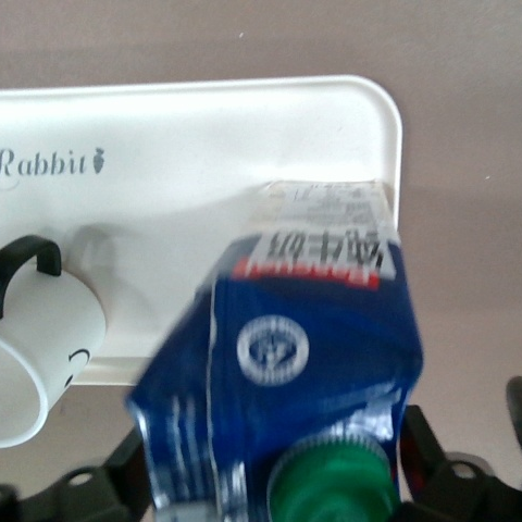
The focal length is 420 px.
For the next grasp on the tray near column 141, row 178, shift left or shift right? left
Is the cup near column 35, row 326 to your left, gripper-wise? yes
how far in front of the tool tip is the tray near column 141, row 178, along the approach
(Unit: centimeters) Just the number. 12.8
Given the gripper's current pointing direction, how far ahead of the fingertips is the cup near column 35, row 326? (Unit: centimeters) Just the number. 9.7
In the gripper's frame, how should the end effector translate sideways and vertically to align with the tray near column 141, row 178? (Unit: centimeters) left 10.1, then up 10.1
